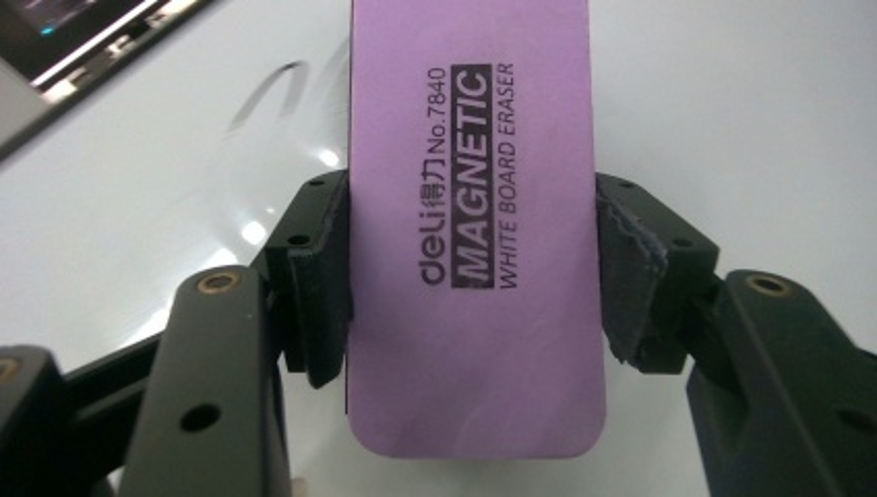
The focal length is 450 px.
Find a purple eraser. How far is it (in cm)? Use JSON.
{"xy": [476, 355], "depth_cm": 10.2}
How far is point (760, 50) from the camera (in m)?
0.360
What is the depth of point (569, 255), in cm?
10.3
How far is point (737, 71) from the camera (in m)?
0.356
